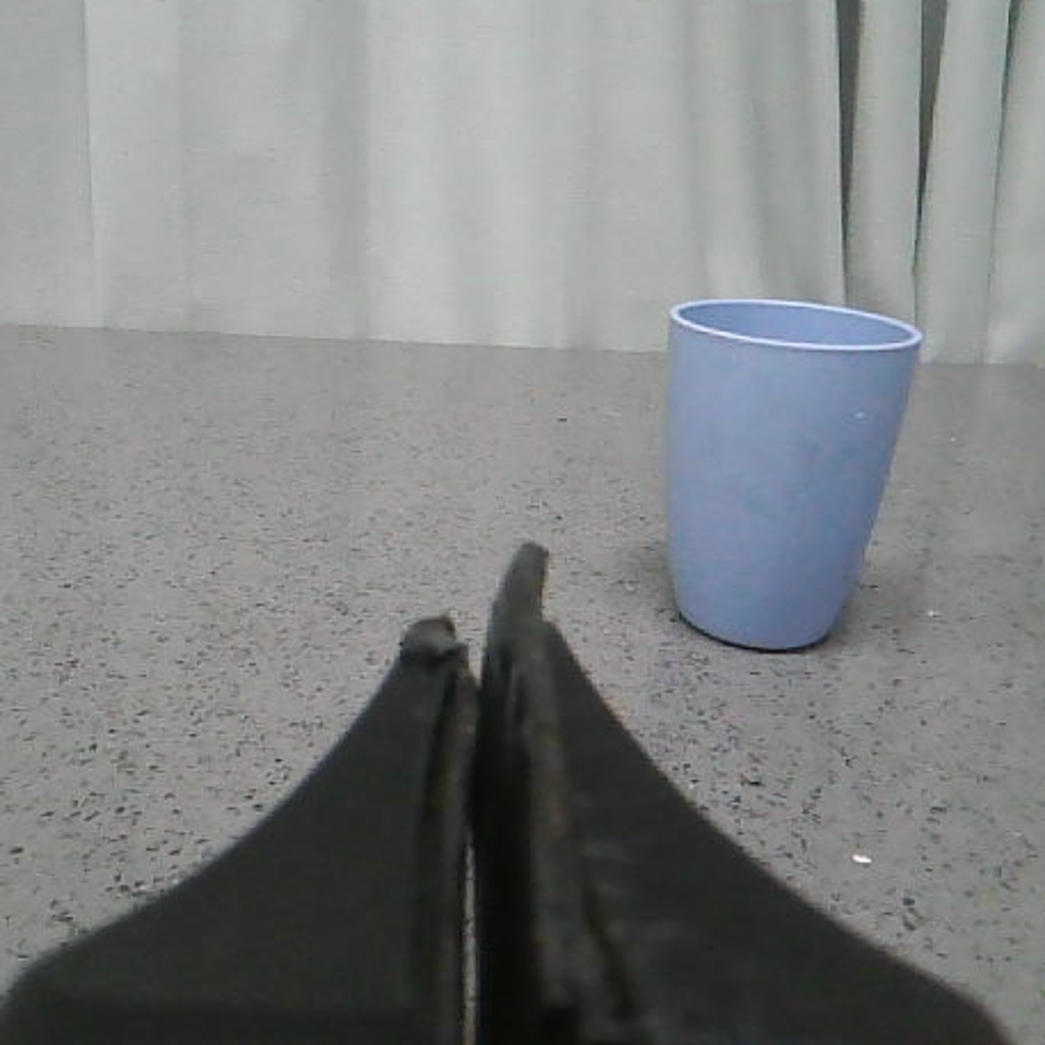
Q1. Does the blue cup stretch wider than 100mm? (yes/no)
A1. No

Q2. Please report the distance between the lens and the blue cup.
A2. 332mm

